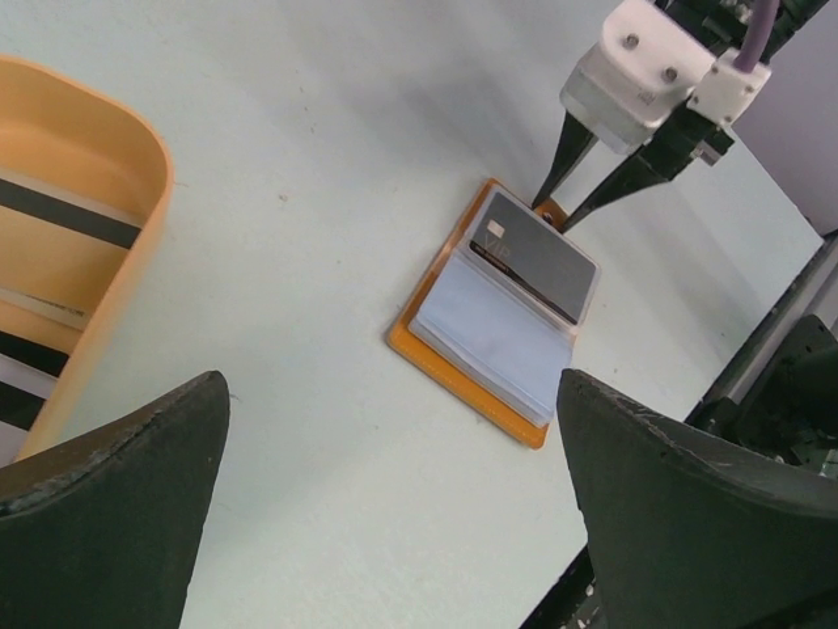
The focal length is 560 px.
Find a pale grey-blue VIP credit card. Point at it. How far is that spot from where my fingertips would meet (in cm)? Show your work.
Where the fingertips would meet: at (392, 383), depth ~ 14.9 cm
Pale grey-blue VIP credit card: at (516, 241), depth ~ 35.5 cm
Forward = object depth - fingertip depth = 35.5 - 14.9 = 20.6 cm
Right of the fingertips ~ 7.6 cm
Down from the fingertips ~ -6.5 cm
Distance = sqrt(forward**2 + right**2 + down**2) = sqrt(20.6**2 + 7.6**2 + (-6.5)**2) = 22.9 cm
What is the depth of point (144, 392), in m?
0.24
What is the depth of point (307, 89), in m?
0.35
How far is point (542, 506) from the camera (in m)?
0.30
